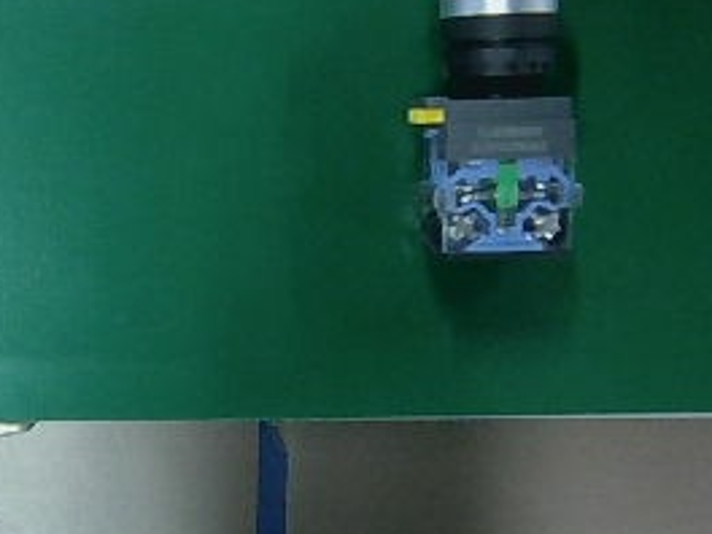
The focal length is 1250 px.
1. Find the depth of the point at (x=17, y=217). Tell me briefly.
Roughly 34.2 centimetres.
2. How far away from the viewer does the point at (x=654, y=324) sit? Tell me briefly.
About 36.8 centimetres.
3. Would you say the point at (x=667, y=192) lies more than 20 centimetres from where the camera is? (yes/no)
yes
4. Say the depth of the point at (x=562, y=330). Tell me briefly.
It's roughly 36.4 centimetres from the lens.
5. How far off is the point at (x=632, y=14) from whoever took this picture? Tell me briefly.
About 36.6 centimetres.
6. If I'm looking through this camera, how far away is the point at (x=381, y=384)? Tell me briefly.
It's 35.7 centimetres away.
